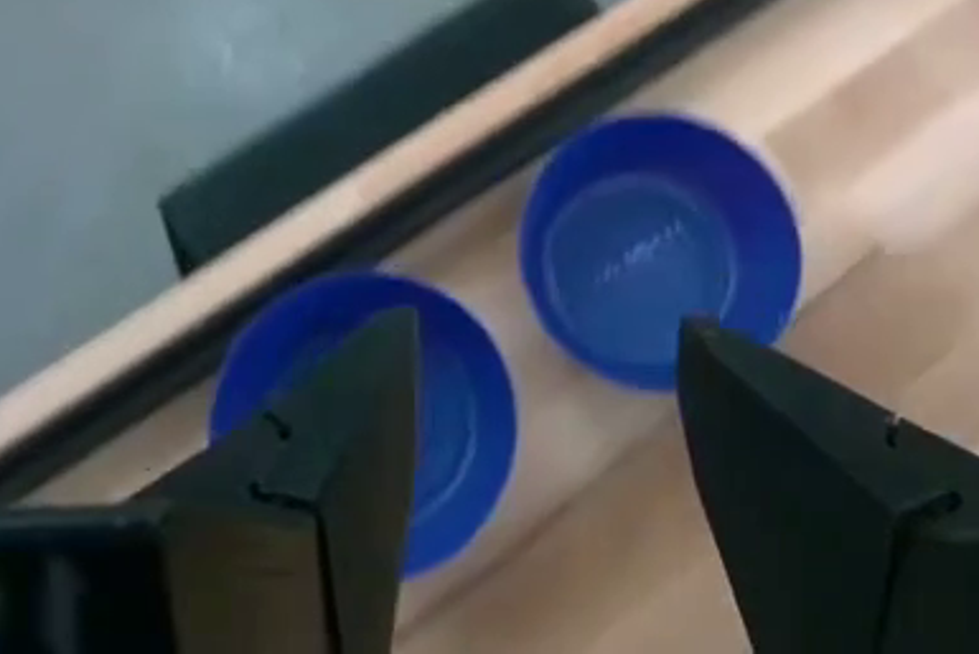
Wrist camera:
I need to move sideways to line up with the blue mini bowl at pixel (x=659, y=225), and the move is 7.2 centimeters right.
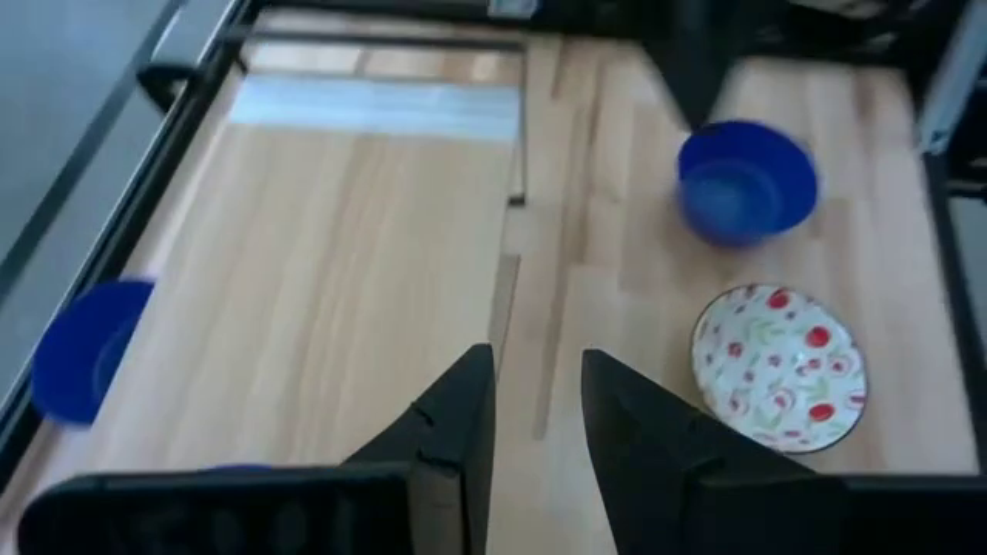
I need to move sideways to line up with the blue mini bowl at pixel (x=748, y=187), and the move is 22.3 centimeters right.
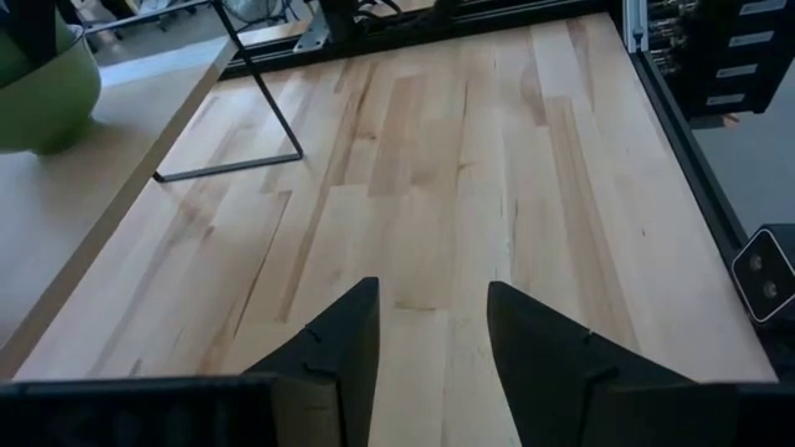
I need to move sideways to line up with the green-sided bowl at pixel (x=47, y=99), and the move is 23.7 centimeters left.
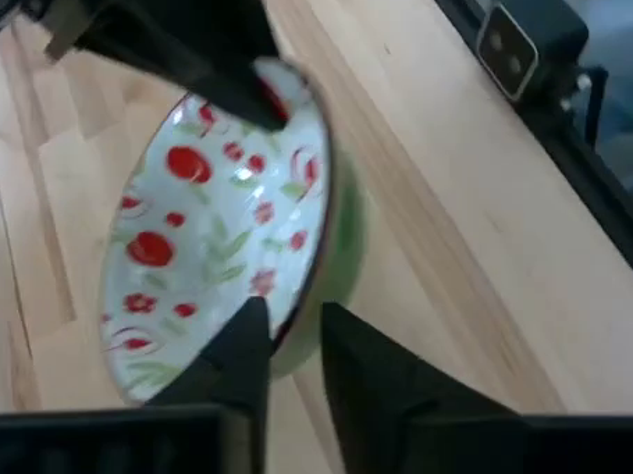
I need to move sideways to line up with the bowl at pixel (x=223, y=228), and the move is 2.5 centimeters left.
